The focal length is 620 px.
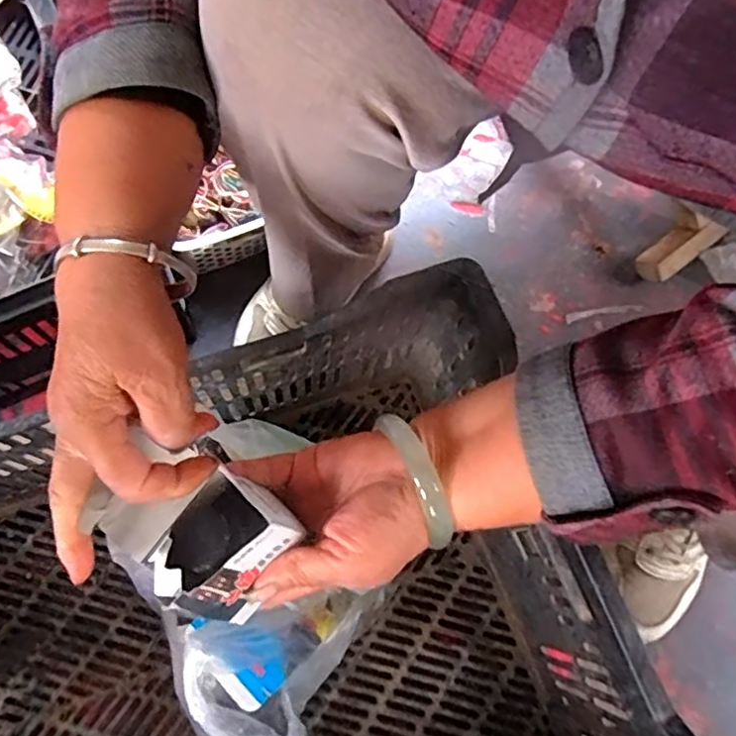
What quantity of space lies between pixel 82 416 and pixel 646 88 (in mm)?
240

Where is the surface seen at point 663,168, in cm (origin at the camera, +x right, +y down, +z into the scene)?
(10.8, -7.4, 23.7)

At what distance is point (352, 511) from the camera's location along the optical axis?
0.325m

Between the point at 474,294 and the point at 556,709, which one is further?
the point at 556,709

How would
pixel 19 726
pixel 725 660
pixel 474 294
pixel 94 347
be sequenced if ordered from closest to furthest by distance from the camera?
pixel 94 347
pixel 474 294
pixel 19 726
pixel 725 660

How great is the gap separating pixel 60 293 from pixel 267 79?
127mm

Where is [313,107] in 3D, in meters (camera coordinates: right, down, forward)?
(-0.024, -0.109, 0.253)

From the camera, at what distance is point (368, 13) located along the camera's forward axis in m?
0.227

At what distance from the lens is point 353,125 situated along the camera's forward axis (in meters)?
0.267

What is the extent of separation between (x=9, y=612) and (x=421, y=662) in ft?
1.220

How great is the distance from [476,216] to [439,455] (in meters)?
0.454

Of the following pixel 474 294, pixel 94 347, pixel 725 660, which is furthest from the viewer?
pixel 725 660

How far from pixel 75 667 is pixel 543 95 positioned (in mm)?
577

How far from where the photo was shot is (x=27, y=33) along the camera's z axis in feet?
1.734

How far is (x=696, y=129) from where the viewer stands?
201 mm

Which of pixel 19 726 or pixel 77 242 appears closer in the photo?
pixel 77 242

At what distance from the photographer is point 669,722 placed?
38.4 cm

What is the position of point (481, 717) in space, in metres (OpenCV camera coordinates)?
(0.094, 0.297, 0.561)

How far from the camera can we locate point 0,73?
43.5 centimetres

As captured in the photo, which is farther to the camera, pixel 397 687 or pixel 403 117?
pixel 397 687

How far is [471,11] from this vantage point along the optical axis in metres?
0.203

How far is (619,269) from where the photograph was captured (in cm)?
71.6

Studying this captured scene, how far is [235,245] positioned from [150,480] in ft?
1.304
